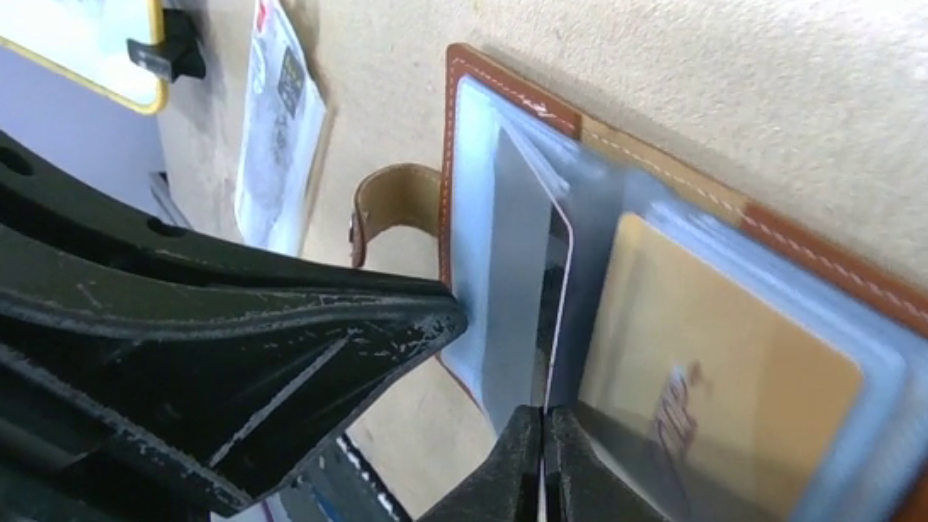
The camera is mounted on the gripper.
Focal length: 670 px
the gold card at (716, 381) L-R distance from jaws: right by 3.2cm
